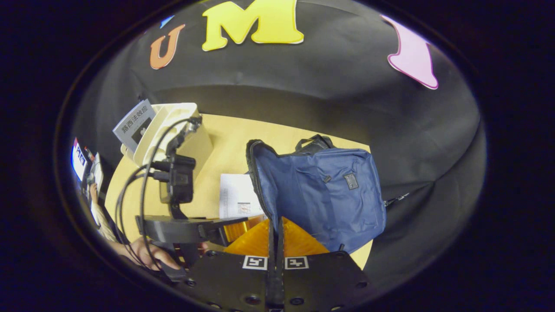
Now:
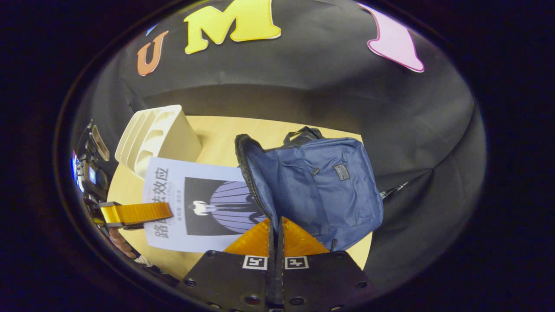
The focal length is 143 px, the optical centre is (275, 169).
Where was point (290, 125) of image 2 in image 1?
[302, 131]
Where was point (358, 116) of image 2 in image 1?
[369, 127]
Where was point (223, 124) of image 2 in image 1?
[236, 125]
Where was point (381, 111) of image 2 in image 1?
[391, 124]
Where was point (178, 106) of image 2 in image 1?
[193, 105]
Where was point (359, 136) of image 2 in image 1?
[367, 146]
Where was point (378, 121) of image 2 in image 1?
[387, 133]
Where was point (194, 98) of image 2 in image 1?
[208, 96]
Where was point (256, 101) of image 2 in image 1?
[271, 105]
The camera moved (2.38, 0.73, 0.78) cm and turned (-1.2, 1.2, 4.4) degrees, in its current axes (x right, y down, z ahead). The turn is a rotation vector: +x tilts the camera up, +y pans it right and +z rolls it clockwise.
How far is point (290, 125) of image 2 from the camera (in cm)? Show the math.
Same point in image 1: (302, 131)
Lens distortion: too large to triangulate
Depth ≈ 54.1 cm
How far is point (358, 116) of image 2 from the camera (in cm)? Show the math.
Same point in image 1: (369, 127)
Lens distortion: too large to triangulate
Depth ≈ 40.6 cm
